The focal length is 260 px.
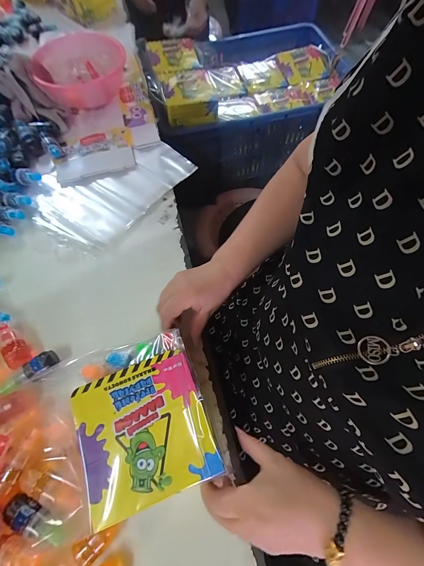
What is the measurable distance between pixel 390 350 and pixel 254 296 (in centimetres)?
25.0

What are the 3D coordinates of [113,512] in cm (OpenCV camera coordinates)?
(-9.2, 21.4, 24.5)

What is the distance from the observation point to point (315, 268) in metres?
0.211

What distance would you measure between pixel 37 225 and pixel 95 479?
445mm

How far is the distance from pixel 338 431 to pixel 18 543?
0.369 m

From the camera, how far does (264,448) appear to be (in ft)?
0.950

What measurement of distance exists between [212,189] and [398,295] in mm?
794

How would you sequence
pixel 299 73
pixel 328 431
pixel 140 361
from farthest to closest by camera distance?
pixel 299 73, pixel 140 361, pixel 328 431

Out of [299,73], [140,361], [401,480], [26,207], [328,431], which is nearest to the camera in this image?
[401,480]

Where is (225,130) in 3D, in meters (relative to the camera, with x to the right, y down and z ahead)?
(0.037, -0.415, 0.716)

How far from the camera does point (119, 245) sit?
18.52 inches

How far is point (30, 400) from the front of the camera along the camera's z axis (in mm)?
353

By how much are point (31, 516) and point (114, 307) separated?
0.862ft

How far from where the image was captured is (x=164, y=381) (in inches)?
11.43

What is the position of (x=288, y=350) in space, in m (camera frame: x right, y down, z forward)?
(0.082, 0.072, 0.282)

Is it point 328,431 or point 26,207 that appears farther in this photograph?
point 26,207

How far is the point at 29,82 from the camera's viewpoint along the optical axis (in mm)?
572

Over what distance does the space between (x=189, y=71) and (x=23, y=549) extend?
3.244 feet

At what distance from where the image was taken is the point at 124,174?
54.1cm

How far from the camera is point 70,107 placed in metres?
0.625

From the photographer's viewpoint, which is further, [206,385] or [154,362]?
[206,385]

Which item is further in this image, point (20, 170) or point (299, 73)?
point (299, 73)

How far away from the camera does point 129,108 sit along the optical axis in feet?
2.106
